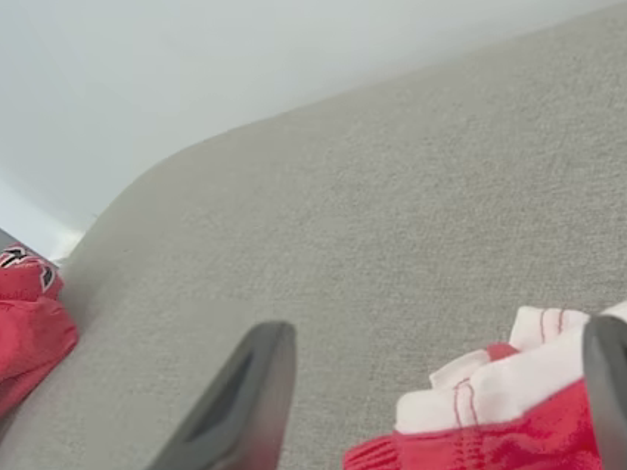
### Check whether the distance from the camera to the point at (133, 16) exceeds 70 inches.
No.

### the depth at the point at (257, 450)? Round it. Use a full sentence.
The image puts the point at (257, 450) at a depth of 4 inches.

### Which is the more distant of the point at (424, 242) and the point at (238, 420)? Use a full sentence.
Comparing how far the point at (424, 242) and the point at (238, 420) are from the camera, the farther is the point at (424, 242).

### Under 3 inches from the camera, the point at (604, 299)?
No.

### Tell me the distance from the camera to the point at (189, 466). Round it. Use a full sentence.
The point at (189, 466) has a depth from the camera of 3 inches.

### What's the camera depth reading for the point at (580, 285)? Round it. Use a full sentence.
The range from the camera to the point at (580, 285) is 8 inches.

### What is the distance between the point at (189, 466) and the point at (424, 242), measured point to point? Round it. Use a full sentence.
distance from the point at (189, 466) to the point at (424, 242) is roughly 8 inches

